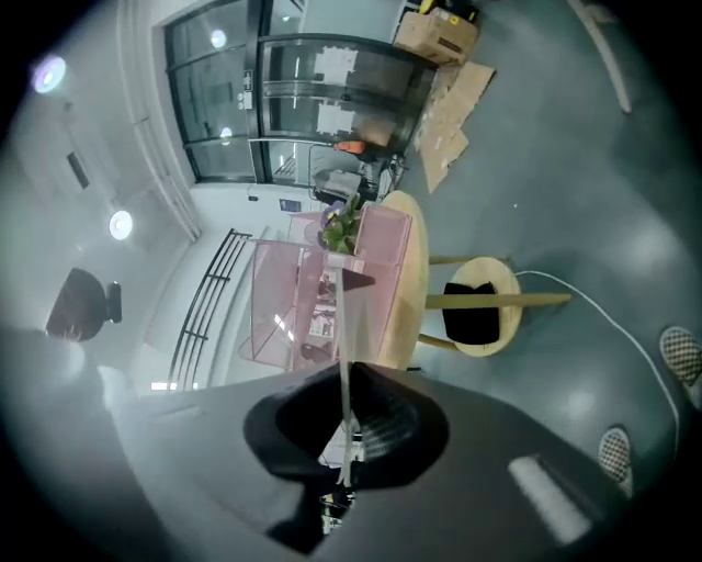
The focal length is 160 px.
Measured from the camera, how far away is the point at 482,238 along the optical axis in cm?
77.2

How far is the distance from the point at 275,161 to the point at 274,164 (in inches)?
2.06

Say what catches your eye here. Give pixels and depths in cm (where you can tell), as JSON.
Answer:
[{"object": "notebook", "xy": [343, 340]}, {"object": "organizer", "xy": [318, 291]}, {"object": "wooden stool", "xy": [483, 301], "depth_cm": 35.9}]

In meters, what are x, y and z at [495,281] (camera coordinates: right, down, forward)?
(0.487, -0.007, 0.466)

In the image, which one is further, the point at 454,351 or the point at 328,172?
the point at 328,172

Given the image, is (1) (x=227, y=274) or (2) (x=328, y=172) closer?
(2) (x=328, y=172)

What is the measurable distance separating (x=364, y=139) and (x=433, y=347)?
302.7 cm

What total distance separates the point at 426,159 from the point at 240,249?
159.15 inches

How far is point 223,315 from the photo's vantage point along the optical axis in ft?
8.19

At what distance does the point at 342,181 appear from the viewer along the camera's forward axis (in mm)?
2508

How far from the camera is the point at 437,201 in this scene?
1.28m

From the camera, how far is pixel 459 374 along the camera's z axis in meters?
0.82

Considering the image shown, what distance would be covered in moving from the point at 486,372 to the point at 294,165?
3.80m

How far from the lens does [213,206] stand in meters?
3.04

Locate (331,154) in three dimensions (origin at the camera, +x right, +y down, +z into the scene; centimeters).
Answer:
(-35.4, -217.6, 236.3)

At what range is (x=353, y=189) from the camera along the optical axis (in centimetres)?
252.4

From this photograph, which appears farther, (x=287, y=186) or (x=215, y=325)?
(x=287, y=186)

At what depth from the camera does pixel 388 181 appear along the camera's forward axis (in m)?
2.40
